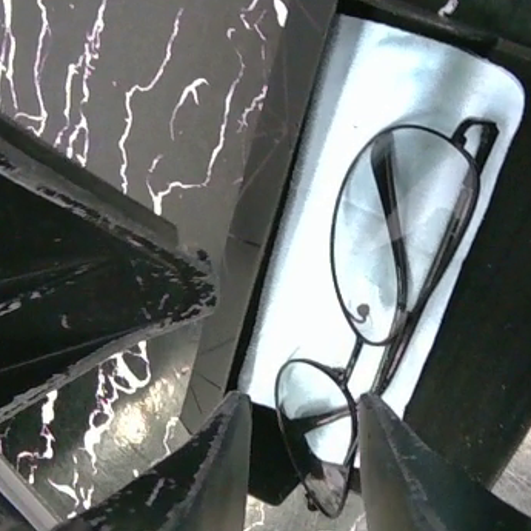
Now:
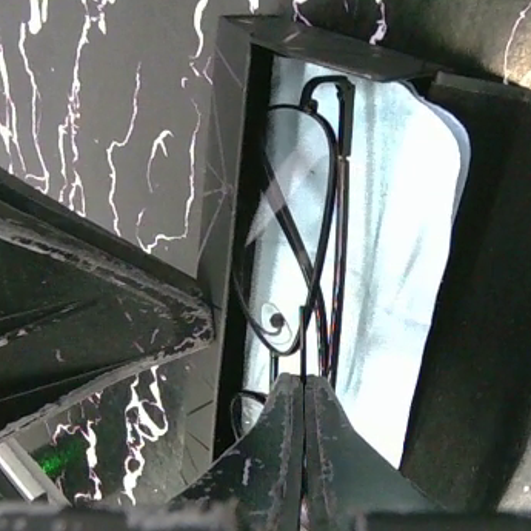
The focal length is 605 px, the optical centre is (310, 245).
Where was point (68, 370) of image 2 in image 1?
moved
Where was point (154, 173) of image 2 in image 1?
[179, 120]
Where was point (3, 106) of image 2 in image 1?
[0, 39]
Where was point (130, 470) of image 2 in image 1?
on the gripper
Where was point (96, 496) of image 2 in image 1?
on the gripper
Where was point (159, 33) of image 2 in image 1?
out of view
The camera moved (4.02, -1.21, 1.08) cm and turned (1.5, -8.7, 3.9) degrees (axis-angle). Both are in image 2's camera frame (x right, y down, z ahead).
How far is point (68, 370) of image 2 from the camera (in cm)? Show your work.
Match in image 1: it moved, so can't triangulate
Depth by eye: about 14.4 cm
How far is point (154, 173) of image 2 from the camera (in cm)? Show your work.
Match in image 1: (179, 120)
Lens distortion: small
Corrected for the turn = (179, 120) rotated by (-1.5, 8.7, -3.9) degrees = (266, 145)
Parallax in x = 266 - 154 = 112 px
Pixels from centre = 266 - 310 = -44 px
Depth = (focal length * move right - pixels from centre * move ahead) / parallax = (605 * 4.02 - (-44) * 1.08) / 112 = (2432.1 - (-47.52)) / 112 = 2479.62 / 112 = 22.1 cm
